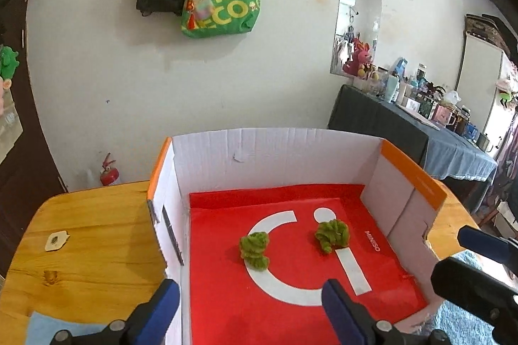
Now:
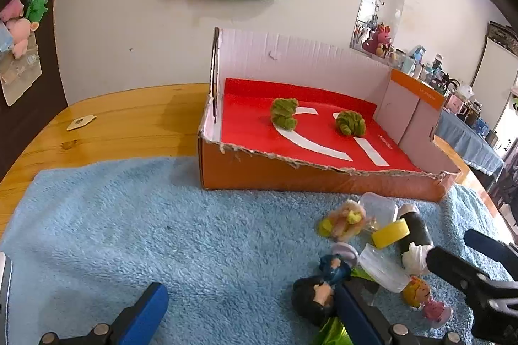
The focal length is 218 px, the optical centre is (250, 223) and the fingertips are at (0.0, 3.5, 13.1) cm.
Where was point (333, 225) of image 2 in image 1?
out of view
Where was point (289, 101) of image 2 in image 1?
[257, 240]
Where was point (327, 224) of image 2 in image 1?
out of view
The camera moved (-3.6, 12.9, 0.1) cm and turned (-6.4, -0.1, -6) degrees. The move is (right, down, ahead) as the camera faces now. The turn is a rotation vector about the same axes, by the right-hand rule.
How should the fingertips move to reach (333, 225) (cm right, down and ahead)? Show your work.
In image 1: out of view, so can't triangulate
Depth: about 14.2 cm
Right of the camera: about 5.7 cm
Down from the camera: about 0.1 cm
From the fingertips = (right, down, depth) - fingertips = (5.7, 0.1, 14.2) - (0.0, 3.5, 13.1) = (5.7, -3.4, 1.1) cm
Between the fingers? no
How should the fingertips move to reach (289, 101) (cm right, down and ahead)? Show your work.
In image 1: (257, 240)
Lens distortion: too large to triangulate
Depth: about 21.2 cm
Right of the camera: about 4.3 cm
Down from the camera: about -13.6 cm
From the fingertips = (right, down, depth) - fingertips = (4.3, -13.6, 21.2) - (0.0, 3.5, 13.1) = (4.3, -17.1, 8.1) cm
Between the fingers? no
